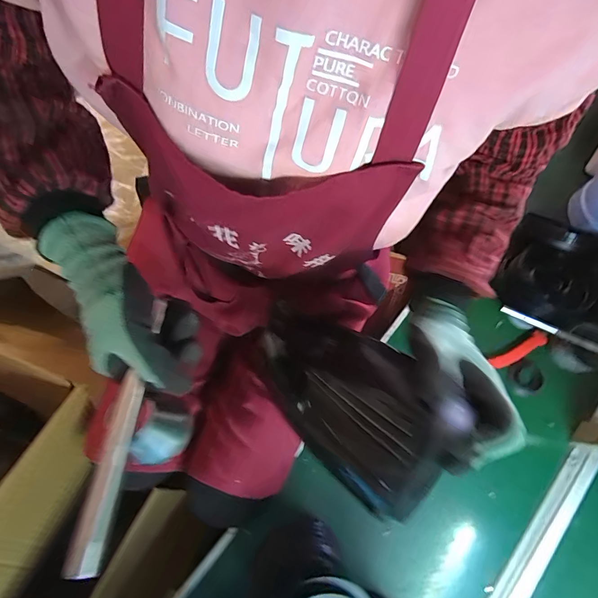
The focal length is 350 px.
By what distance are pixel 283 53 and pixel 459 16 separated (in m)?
0.084

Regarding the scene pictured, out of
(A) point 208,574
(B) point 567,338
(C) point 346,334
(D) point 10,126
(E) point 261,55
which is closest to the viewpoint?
(E) point 261,55

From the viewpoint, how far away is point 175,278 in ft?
1.582

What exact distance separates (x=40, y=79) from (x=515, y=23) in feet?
1.137

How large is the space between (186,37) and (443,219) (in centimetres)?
29.0

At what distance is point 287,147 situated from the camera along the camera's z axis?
0.211m

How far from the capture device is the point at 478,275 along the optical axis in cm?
34.8

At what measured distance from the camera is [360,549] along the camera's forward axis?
1.670 ft

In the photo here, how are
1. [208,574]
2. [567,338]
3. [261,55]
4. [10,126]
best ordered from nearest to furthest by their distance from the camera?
[261,55]
[10,126]
[208,574]
[567,338]

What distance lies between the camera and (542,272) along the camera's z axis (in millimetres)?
584

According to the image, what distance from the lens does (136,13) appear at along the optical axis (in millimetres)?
174

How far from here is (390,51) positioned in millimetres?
175

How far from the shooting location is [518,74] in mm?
181

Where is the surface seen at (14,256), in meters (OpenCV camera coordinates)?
(-0.469, -0.071, 0.574)

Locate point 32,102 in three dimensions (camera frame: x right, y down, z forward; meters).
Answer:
(-0.206, -0.152, 0.269)

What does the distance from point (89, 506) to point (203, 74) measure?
275mm

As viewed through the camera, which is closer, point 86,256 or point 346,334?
point 86,256

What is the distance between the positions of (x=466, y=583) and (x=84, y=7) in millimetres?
713

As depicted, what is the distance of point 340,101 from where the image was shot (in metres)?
0.192

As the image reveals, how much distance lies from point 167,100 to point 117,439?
0.761ft

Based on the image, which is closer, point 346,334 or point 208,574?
point 346,334

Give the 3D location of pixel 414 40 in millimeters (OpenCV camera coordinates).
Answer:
(56, -126, 170)
